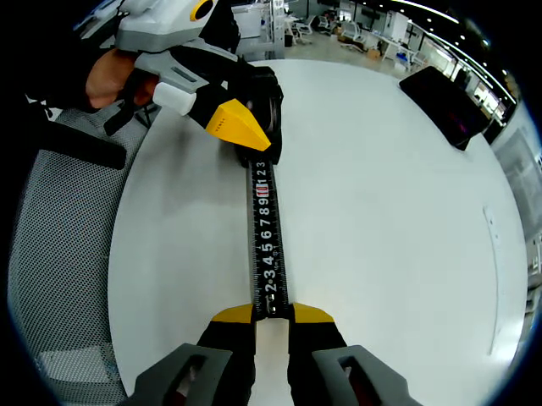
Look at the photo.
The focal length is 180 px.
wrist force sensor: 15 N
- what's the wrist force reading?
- 15 N
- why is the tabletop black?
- It isn't, the tabletop is white.
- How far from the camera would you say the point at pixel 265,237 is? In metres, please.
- From the viewpoint of this photo, the point at pixel 265,237 is 0.129 m away.
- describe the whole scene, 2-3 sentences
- A black measuring tape with white numbers is stretched over a white table between two grippers with yellow tips. A hand is visible at the upper left by the far gripper, and a grey mesh surface is on the left. A dark flat object sits near the table's upper right edge, with an office-like room with desks and ceiling lights behind.
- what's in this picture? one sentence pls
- A wrist-camera view of a gripper at the end of a black tape measure pulled out across a white table, with another yellow-tipped gripper at the tape's other end.
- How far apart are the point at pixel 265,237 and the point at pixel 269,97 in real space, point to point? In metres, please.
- The straight-line distance between the point at pixel 265,237 and the point at pixel 269,97 is 0.120 m.
